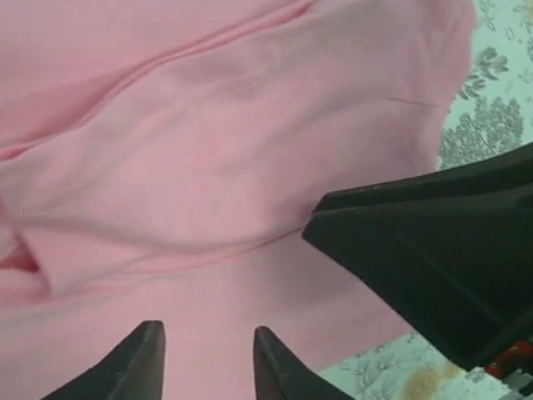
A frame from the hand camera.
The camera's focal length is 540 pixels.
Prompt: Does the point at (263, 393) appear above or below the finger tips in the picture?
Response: Below

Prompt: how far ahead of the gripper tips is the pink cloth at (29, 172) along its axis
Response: 4.8 cm

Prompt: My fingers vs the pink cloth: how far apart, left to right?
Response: Left: 5.5 cm

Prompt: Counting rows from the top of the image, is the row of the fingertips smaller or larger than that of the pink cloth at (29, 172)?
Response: Larger

